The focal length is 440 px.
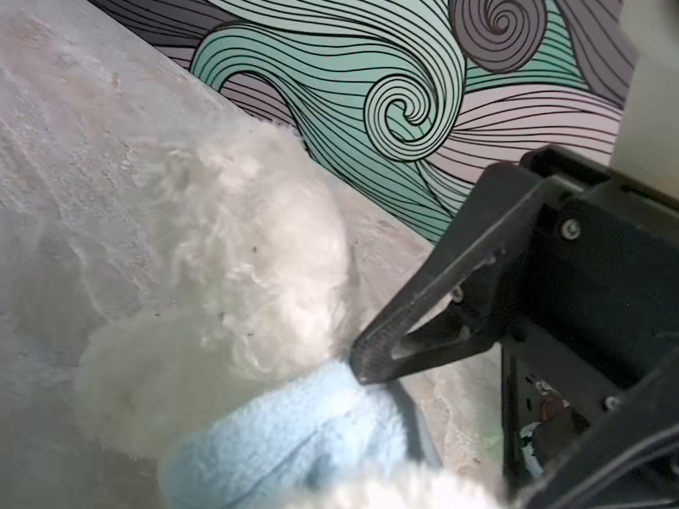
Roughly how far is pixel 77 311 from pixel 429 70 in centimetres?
46.9

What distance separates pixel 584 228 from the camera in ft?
0.437

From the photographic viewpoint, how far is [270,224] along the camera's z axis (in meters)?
0.139

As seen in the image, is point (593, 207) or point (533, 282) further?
point (533, 282)

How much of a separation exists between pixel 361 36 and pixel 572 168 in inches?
19.15

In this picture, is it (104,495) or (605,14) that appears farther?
(605,14)

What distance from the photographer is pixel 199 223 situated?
13.8 cm

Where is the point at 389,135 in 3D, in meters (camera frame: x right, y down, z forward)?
(0.069, -0.147, 0.627)

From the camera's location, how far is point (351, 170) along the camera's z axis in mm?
663

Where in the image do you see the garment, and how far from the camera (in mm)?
[283, 437], 101 mm

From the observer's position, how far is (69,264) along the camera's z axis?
32.6 centimetres

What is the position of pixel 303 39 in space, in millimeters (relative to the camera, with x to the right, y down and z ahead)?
(-44, -249, 600)

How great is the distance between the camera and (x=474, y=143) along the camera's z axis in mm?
604

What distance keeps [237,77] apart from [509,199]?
1.891 ft

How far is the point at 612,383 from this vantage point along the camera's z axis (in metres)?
0.128

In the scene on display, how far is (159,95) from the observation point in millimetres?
515

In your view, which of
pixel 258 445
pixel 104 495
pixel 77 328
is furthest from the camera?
pixel 77 328

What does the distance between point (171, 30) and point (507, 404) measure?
609 millimetres
